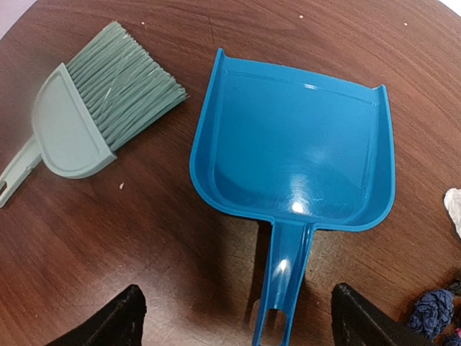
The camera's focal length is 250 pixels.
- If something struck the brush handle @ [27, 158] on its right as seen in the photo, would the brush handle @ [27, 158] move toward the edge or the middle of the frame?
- The edge.
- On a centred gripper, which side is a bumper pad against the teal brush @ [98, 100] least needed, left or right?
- Right.
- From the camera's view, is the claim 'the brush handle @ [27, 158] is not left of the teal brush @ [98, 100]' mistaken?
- Yes.
